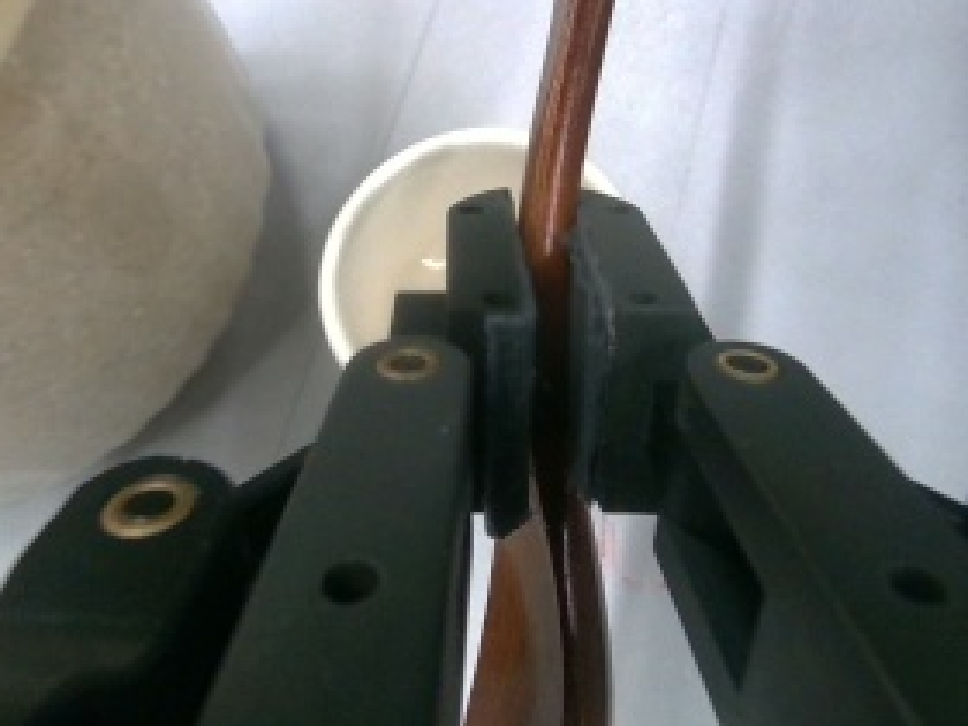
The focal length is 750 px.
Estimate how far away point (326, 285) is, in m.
0.15
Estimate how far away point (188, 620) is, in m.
0.05
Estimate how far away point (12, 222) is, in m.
0.12
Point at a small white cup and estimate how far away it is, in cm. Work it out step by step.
Pixel: (385, 250)
Endpoints: (323, 314), (509, 128)
Span in the image = √((509 - 323)² + (314 - 128)²) = 263 px
Actual span ≈ 5.3 cm
Distance = focal length · actual span / span in the image = 750 · 5.3 / 263 = 15.1 cm
